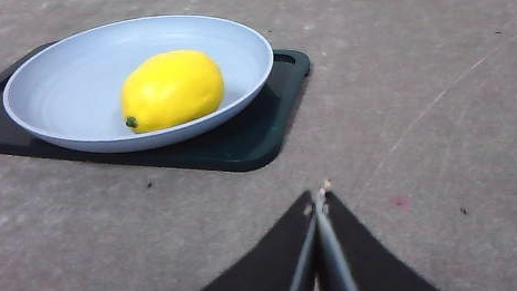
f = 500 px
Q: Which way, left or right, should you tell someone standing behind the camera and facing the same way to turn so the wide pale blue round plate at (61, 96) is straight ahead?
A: left
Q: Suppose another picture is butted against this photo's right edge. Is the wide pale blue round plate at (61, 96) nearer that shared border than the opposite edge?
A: no
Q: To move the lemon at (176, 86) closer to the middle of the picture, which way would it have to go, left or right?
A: right
